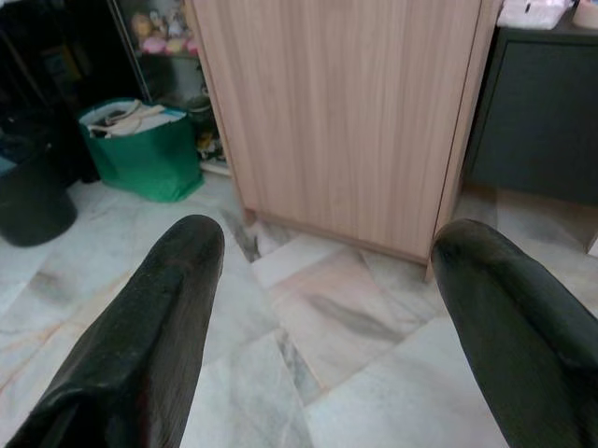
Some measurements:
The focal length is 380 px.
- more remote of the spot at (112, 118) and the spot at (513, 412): spot at (112, 118)
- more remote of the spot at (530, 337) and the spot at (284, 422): spot at (284, 422)
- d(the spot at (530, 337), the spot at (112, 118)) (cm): 151.9
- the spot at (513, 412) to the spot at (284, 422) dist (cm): 79.6
